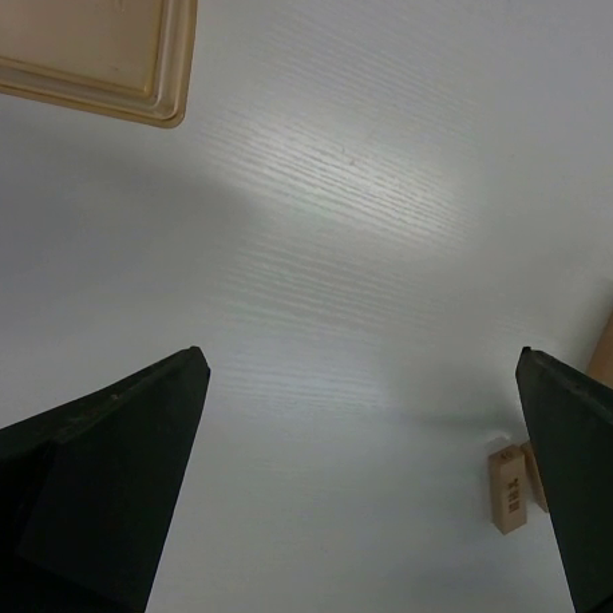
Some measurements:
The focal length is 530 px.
Determine if the end effector, advanced 6 cm along its pointing direction, would still be short of the shallow tan tray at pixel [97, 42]. Return JSON.
=> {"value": true}
Is the shallow tan tray right of the gripper or left of it? Return JSON.
=> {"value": "left"}
How far in the gripper's pointing direction does the light-tan wooden block at pixel [506, 467] lie beyond the fingertips? (in centimeters) A rough figure will do. Return JSON.
=> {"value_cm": 7}
left or right to line up w/ the light-tan wooden block at pixel [506, 467]? Return JSON.
=> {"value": "right"}
